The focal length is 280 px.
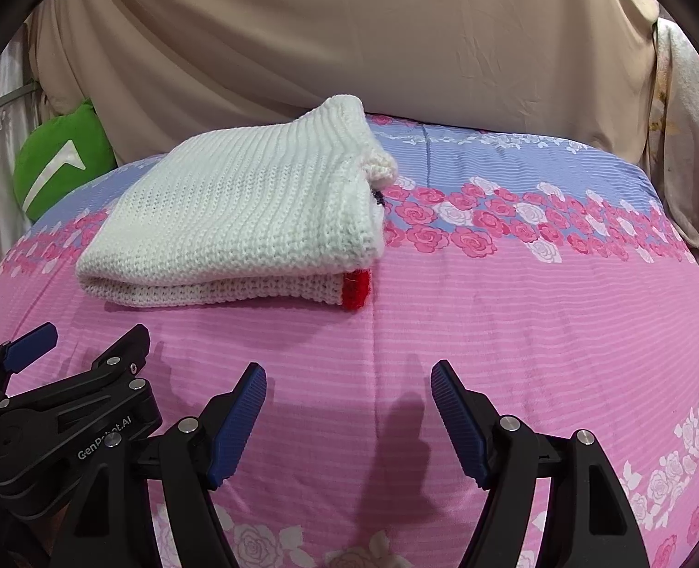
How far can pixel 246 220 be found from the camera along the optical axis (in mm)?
152

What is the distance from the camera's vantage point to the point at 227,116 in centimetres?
45.5

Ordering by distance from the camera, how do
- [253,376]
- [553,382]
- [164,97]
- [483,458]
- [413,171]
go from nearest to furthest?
1. [483,458]
2. [253,376]
3. [553,382]
4. [413,171]
5. [164,97]

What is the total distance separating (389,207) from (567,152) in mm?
363

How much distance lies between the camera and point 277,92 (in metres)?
0.418

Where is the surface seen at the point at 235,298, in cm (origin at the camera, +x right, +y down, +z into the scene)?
(-7.1, 0.9, 16.9)

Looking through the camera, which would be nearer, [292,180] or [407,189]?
[292,180]

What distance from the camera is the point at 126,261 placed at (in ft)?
0.482

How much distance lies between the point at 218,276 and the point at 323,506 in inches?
5.25

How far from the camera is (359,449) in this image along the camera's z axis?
0.116m

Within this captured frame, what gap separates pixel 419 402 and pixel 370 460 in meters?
0.038

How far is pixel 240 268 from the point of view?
0.477 feet

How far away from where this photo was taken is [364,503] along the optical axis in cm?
9.7

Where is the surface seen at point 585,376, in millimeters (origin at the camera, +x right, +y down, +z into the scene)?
(153, 58, 129)

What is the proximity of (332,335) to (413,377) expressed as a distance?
0.166ft

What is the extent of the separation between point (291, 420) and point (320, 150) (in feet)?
0.554

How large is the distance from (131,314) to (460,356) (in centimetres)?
23.8

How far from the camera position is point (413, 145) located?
1.160 ft

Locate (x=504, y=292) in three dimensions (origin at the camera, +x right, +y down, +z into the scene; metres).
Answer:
(0.108, 0.005, 0.178)

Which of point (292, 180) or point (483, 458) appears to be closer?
point (483, 458)

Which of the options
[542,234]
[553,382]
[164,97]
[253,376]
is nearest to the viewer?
[253,376]

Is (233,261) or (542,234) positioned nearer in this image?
(233,261)

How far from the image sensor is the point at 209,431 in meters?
0.070
